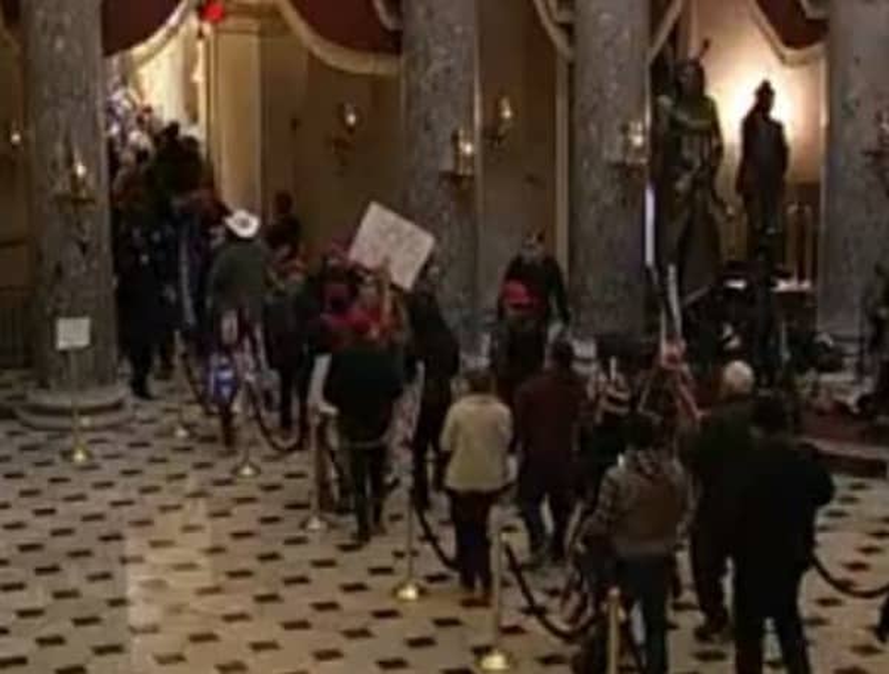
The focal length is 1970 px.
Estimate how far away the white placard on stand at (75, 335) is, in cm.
1571.1
